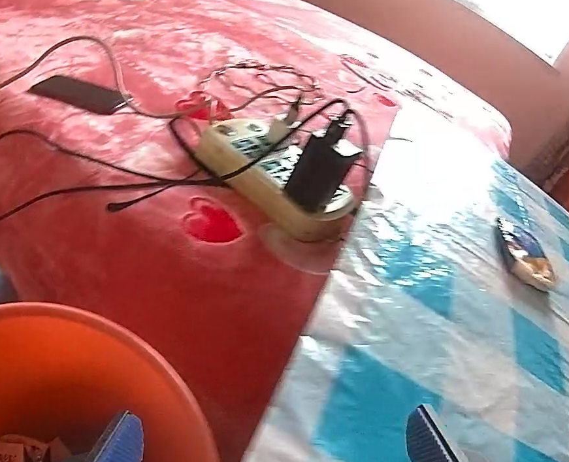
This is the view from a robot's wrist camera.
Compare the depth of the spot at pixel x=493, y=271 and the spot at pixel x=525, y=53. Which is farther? The spot at pixel x=525, y=53.
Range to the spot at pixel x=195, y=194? Approx. 36.5 cm.
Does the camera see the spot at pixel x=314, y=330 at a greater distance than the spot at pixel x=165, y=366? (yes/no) No.
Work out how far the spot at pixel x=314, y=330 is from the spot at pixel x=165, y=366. Approx. 9.1 cm.
